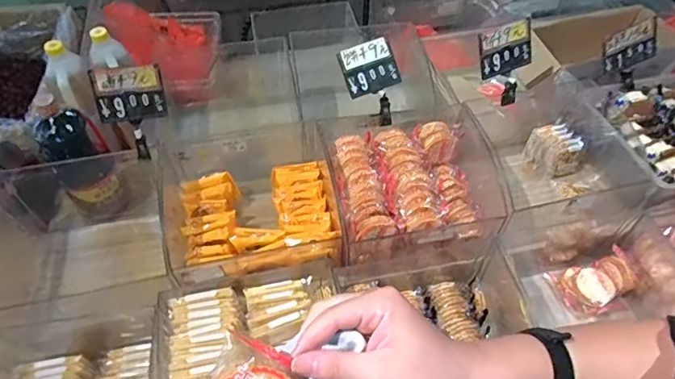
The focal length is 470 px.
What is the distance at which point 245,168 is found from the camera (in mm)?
1094

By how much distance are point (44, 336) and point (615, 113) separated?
47.24 inches

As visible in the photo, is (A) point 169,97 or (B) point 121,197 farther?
(A) point 169,97

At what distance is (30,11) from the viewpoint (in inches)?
49.78

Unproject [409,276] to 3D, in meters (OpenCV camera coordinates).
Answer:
(0.143, 0.173, 0.927)

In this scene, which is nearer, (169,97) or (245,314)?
(245,314)

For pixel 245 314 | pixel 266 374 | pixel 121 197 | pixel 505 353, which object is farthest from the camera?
pixel 121 197

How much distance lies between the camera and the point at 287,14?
1609 mm

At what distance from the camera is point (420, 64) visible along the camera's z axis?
1.138m

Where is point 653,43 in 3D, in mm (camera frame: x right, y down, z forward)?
(665, -307, 986)

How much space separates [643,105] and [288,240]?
811 mm

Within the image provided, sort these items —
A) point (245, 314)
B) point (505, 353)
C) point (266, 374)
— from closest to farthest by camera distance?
1. point (266, 374)
2. point (505, 353)
3. point (245, 314)

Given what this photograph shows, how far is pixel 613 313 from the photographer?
94.0 centimetres

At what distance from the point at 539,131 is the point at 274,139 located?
1.950 ft

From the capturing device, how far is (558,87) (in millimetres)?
1060

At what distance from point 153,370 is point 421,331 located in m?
0.554

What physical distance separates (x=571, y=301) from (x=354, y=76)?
0.643 m

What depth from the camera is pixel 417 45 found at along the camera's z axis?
1.118m

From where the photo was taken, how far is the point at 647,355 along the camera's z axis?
0.398 meters

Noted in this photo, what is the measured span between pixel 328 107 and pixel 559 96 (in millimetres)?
557

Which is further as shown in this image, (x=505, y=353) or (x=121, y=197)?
(x=121, y=197)

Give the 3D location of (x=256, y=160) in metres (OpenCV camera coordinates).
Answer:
(-0.190, -0.067, 1.095)

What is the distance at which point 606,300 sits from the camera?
93.3 centimetres
